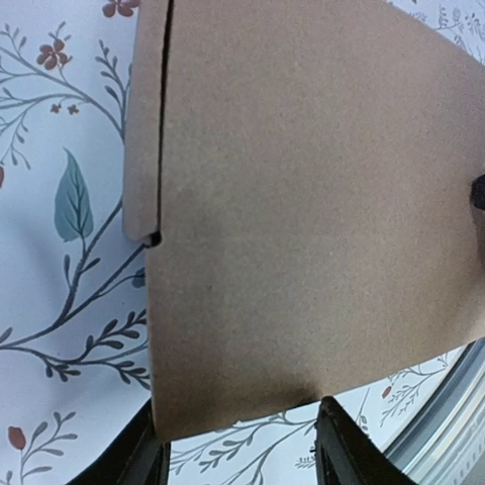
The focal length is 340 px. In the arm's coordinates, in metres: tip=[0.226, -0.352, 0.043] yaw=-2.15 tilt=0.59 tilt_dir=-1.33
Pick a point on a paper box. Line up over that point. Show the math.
Paper box: pixel (310, 138)
Spot straight below the gripper: (242, 415)
Gap right in the picture ≈ 0.014 m
Gap up in the picture ≈ 0.079 m
Picture right, in the arm's axes = (cos(yaw), sin(yaw)) = (cos(-2.15), sin(-2.15)) = (-0.547, -0.837)
Picture up, in the arm's axes = (-sin(yaw), cos(yaw)) = (0.837, -0.547)
Move = gap right * picture right + gap up * picture up = 0.014 * (-0.547, -0.837) + 0.079 * (0.837, -0.547) = (0.058, -0.055) m
Goal = tip + move = (0.226, -0.352) + (0.058, -0.055) = (0.284, -0.407) m
Distance to move = sqrt(0.058^2 + (-0.055)^2) = 0.080 m
Lined up already (within 0.02 m)? 0.080 >= 0.02, so no
